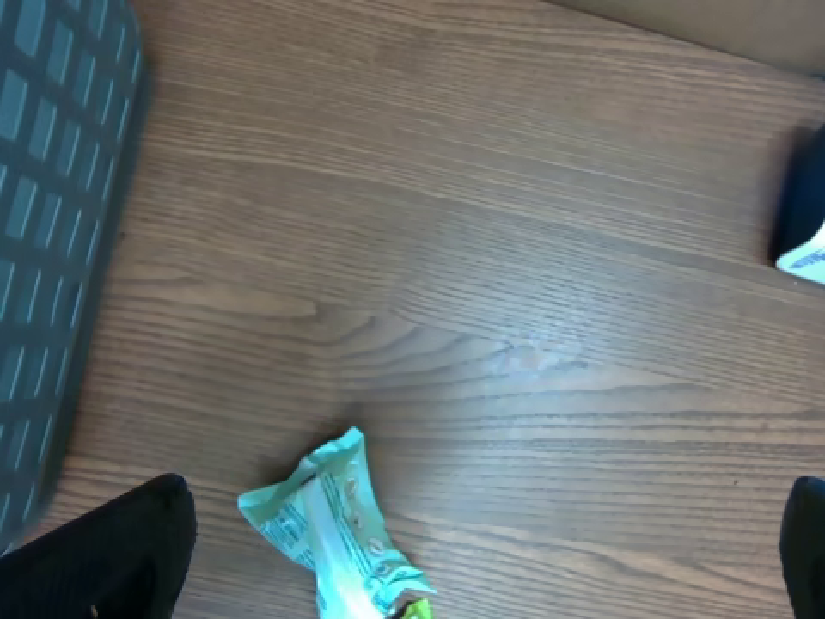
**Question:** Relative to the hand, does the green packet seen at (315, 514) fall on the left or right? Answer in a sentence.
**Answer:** The green packet seen at (315, 514) is positioned to the gripper's left.

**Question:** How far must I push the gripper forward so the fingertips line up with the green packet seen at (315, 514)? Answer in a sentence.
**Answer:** The approach depth from the fingertips to the green packet seen at (315, 514) is about 6.3 inches.

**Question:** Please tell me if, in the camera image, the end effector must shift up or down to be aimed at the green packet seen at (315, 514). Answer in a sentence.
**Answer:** For the jaws to point directly at the green packet seen at (315, 514), the camera frame direction is down.

